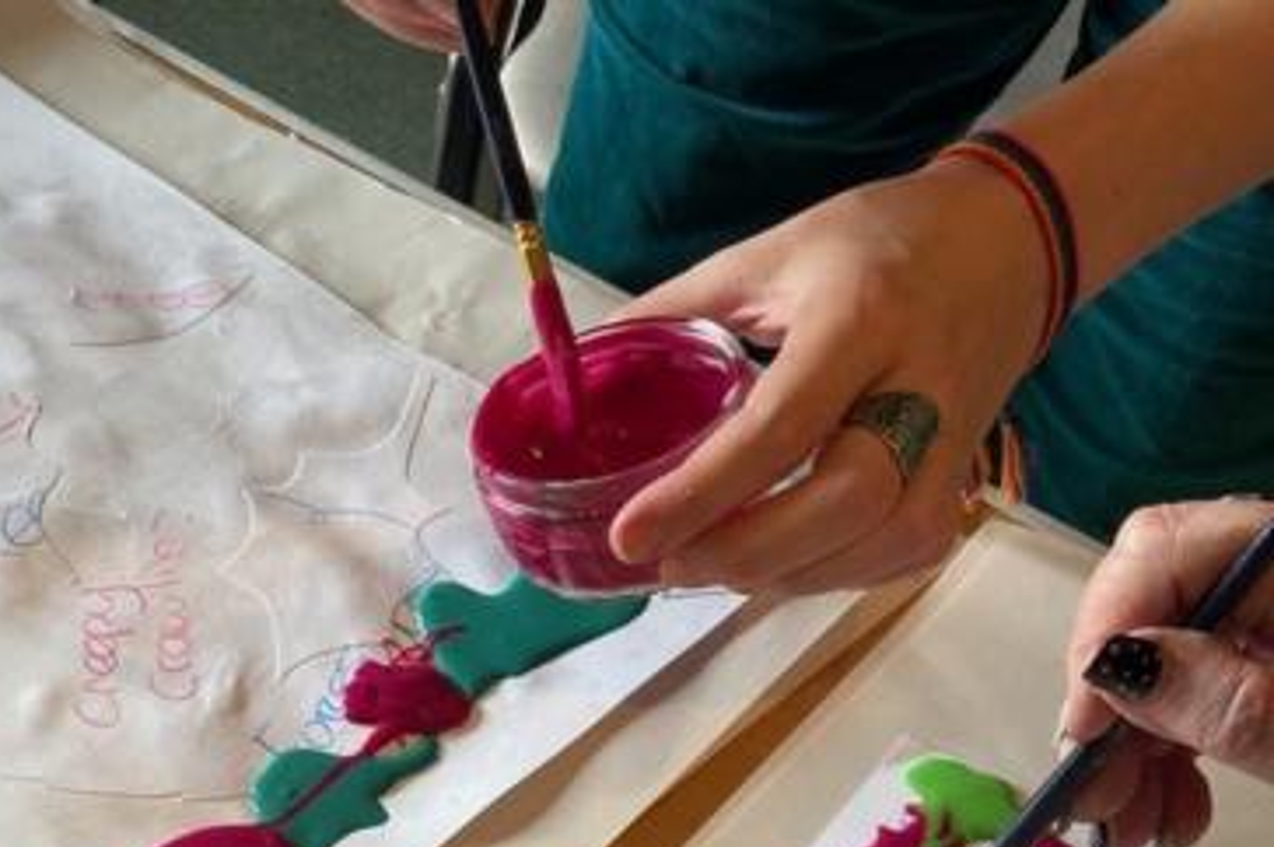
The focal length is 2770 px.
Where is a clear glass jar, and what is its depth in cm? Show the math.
Location: (607, 449)
Endpoints: (505, 547), (708, 323)
Size in pixels = √((708 − 505)² + (547 − 323)²) = 302 px
Physical size ≈ 7.8 cm
Distance from the camera = focal length × physical size / size in pixels = 2770 × 7.8 / 302 = 71.5 cm
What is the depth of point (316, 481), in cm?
79.5
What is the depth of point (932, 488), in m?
0.700
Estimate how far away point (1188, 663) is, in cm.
65.2
